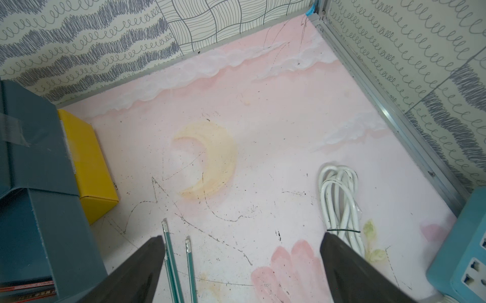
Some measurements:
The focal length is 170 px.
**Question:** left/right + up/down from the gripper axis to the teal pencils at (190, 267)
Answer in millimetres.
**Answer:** 79 left and 186 down

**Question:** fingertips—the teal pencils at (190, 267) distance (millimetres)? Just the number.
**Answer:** 224

